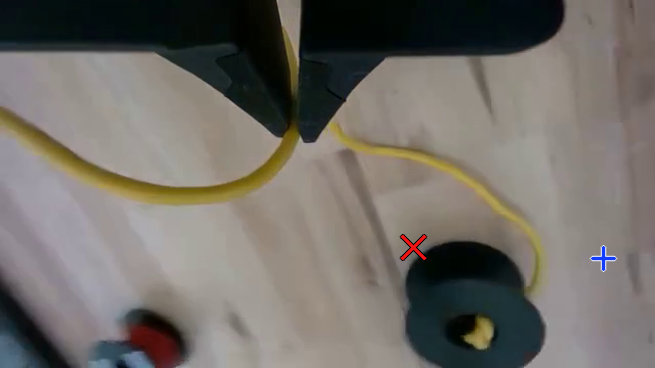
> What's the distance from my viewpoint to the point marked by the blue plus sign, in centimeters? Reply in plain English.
The depth is 17.3 cm.
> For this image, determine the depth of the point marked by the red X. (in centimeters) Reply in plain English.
Around 19.7 cm.
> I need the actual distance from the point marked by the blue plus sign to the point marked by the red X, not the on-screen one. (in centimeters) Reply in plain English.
About 9.7 cm apart.
